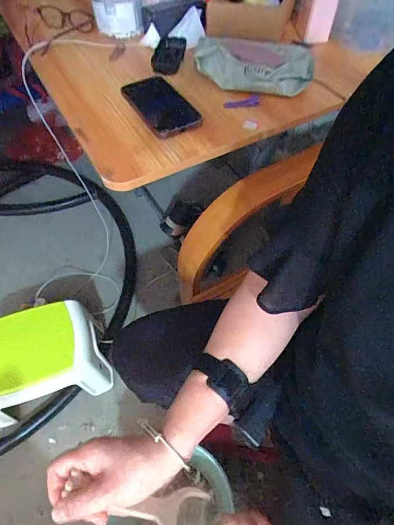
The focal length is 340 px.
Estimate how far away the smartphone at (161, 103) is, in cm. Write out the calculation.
Edge pixels: (134, 82), (184, 131)
Actual span parallel to the image plane ≈ 11.7 cm
Span in the image = sqrt((184 - 134)^2 + (131 - 82)^2) = 70 px
Depth = focal length * actual span / span in the image = 340 * 11.7 / 70 = 56.8 cm
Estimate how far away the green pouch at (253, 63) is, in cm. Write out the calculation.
Edge pixels: (194, 59), (314, 70)
Actual span parallel to the image plane ≈ 21.2 cm
Span in the image = sqrt((314 - 194)^2 + (70 - 59)^2) = 121 px
Depth = focal length * actual span / span in the image = 340 * 21.2 / 121 = 59.6 cm
